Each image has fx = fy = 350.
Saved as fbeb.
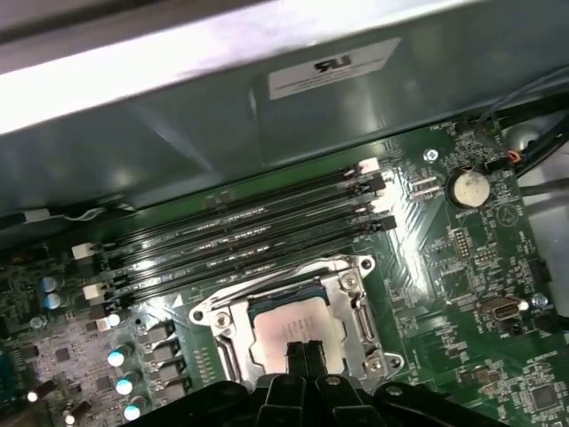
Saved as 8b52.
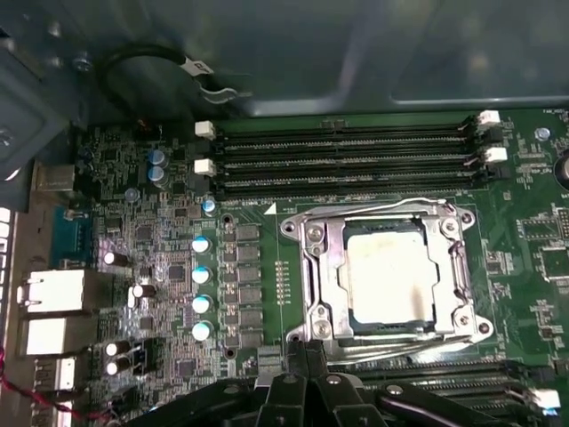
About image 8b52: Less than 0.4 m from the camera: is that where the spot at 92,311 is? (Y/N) Y
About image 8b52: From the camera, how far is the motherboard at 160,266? ~0.180 m
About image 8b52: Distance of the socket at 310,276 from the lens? ~0.177 m
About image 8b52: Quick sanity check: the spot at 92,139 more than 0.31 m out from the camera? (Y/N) N
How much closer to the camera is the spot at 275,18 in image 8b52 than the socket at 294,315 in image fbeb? 0.051 m
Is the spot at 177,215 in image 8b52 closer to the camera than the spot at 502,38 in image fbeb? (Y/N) N
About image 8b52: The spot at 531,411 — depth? ~0.158 m
